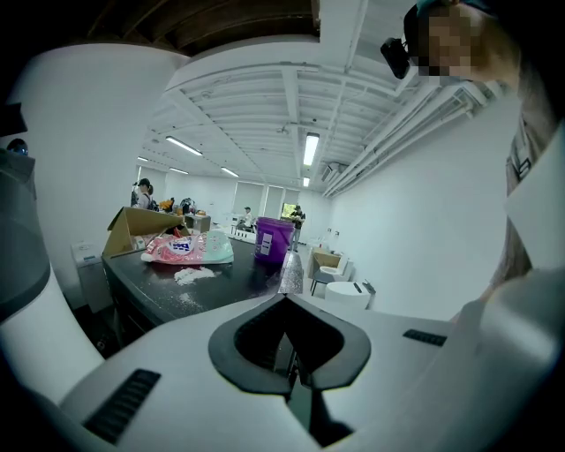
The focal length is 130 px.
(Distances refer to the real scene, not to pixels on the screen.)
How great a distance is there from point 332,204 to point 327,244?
139.2 centimetres

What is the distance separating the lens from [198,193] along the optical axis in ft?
13.999

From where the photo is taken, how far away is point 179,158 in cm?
375.9

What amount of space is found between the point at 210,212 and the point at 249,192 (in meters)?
1.567

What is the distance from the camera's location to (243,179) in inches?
168.10

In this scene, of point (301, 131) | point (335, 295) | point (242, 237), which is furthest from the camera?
point (242, 237)

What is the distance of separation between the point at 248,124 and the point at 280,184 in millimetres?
2310

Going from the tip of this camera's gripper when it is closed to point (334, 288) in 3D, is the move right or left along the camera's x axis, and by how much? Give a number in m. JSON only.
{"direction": "right", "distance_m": 0.737}

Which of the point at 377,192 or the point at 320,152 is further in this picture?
the point at 320,152

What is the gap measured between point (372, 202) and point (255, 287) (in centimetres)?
268.1

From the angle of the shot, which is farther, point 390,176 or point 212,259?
point 390,176

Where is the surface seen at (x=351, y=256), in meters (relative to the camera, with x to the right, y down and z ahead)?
(1.505, 0.589, 2.689)

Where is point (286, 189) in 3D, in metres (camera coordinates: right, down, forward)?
(0.141, -1.336, 4.365)

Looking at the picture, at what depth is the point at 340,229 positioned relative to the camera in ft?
12.291

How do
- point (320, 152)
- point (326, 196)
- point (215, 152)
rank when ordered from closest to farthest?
point (320, 152) → point (215, 152) → point (326, 196)

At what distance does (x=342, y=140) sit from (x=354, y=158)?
71.4cm

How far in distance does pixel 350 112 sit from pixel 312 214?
10.657 feet

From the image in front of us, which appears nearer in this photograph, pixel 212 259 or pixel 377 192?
pixel 212 259

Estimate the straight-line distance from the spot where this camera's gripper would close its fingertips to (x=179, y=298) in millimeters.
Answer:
239

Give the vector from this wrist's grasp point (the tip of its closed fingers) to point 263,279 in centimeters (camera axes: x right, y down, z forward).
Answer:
(-6.2, 9.2, 26.5)

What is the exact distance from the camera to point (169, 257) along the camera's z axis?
29.9 cm

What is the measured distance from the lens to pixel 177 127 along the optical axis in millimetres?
2103

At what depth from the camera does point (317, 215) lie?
441.6 cm

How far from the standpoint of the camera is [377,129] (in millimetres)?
1418

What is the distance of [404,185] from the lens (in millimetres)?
1378

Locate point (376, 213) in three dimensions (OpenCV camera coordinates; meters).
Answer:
(1.642, -0.282, 2.053)

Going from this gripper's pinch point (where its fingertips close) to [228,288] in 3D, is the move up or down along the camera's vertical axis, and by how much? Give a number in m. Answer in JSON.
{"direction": "down", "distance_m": 0.086}
